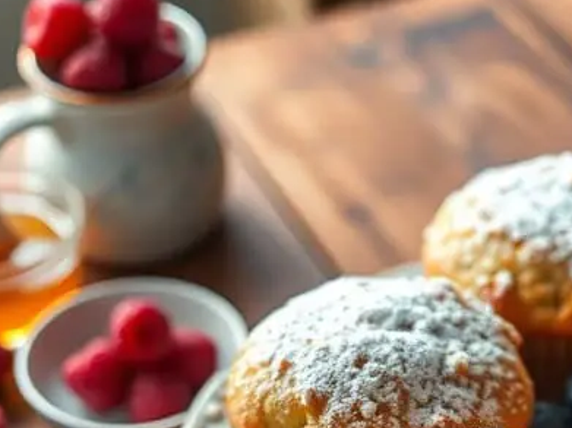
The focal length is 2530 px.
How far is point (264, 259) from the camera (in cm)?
72.7
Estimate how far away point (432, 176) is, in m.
0.76
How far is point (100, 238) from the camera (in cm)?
71.9
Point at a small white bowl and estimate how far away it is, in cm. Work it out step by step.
Location: (94, 323)
Opposite edges: (34, 409), (220, 295)
Apparent size = sqrt((220 - 34)^2 + (409 - 295)^2) = 218 px
Actual size ≈ 5.9 cm
Depth = focal length * actual size / apparent size = 2530 * 5.9 / 218 = 68.5 cm
